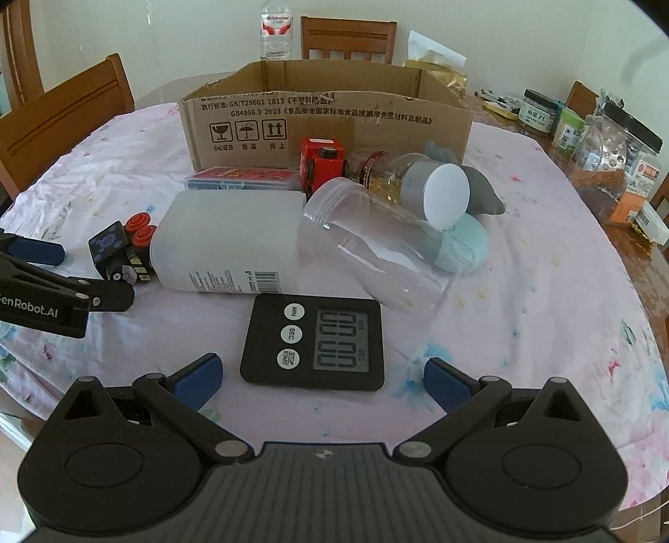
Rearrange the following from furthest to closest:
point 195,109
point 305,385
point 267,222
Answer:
point 195,109 → point 267,222 → point 305,385

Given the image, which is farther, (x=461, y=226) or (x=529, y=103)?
(x=529, y=103)

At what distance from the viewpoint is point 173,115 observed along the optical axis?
0.39 metres

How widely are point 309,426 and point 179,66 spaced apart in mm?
1615

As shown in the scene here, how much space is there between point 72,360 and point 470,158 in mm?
416

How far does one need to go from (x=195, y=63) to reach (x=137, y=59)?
346 mm

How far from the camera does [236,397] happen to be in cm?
13.9

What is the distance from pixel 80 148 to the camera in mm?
350

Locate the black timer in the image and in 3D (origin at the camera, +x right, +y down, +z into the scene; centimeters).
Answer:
(313,347), at (-0.5, 3.0, 15.0)

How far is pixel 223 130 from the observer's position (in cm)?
23.5

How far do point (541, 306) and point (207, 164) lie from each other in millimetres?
302

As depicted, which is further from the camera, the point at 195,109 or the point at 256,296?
the point at 195,109

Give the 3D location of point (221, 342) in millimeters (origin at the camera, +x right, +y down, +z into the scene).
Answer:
(-55, 30, 158)

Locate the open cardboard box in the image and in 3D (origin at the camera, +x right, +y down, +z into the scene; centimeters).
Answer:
(326, 121), at (0.2, -13.2, 22.5)

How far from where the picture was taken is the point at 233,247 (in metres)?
0.15

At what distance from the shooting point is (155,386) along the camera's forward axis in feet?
0.26

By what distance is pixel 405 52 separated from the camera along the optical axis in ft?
3.33

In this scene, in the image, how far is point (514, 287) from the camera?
0.617ft

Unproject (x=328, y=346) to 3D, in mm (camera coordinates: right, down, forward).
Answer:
(2, 29, 151)
